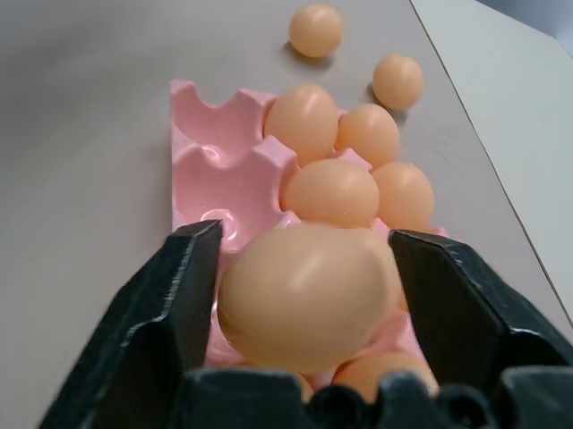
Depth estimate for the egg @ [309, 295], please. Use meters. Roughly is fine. 0.08 meters
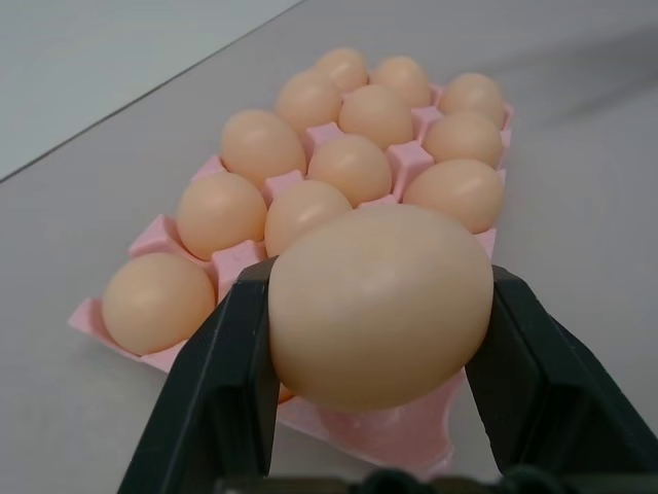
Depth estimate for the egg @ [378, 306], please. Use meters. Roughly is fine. 0.07 meters
